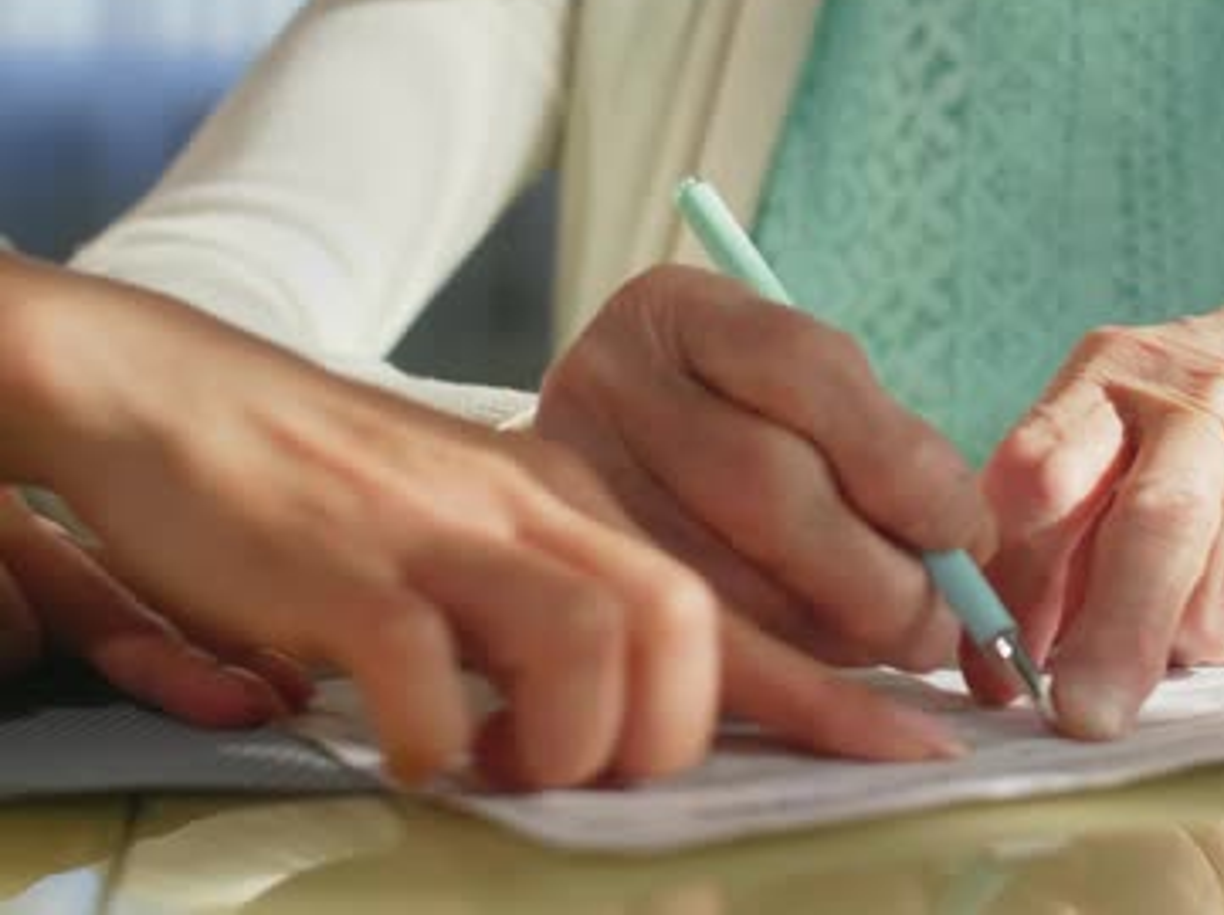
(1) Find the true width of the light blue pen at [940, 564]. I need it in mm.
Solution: 9
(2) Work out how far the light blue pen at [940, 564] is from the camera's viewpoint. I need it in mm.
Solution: 846
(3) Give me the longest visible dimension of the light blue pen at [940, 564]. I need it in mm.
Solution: 139
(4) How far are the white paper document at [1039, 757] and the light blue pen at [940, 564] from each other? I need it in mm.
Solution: 68
